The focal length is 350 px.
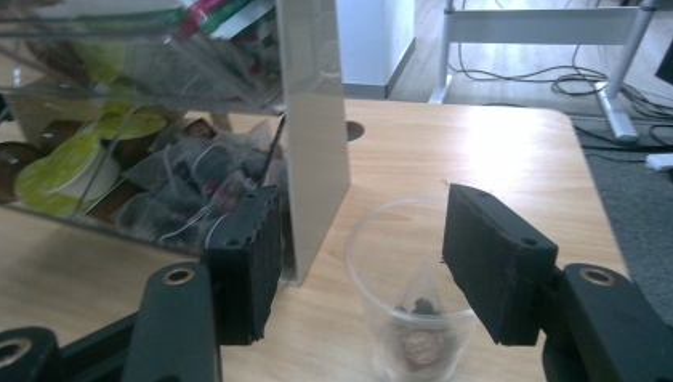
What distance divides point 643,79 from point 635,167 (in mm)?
808

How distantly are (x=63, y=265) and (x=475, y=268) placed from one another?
34.6 cm

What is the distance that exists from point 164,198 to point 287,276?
10.7cm

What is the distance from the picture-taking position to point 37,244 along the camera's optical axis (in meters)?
0.322

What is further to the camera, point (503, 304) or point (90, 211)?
point (90, 211)

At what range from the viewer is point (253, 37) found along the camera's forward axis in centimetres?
17.9

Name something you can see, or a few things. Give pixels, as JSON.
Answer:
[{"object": "small plastic cup", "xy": [407, 280]}]

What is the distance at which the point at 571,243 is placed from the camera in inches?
10.40

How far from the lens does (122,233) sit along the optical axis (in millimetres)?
255

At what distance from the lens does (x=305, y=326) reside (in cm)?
23.3

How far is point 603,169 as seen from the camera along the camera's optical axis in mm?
1300

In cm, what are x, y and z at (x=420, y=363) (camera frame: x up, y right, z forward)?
(-8.5, 4.2, 17.2)

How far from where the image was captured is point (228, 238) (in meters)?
0.073

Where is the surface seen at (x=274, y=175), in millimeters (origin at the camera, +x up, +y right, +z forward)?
(11, -43, 242)

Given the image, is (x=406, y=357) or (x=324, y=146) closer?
(x=406, y=357)

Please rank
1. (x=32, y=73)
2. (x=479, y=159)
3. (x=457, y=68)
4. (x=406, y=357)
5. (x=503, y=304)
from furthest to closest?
1. (x=457, y=68)
2. (x=479, y=159)
3. (x=32, y=73)
4. (x=406, y=357)
5. (x=503, y=304)

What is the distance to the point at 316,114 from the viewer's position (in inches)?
9.46

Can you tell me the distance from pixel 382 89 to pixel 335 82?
5.539 ft
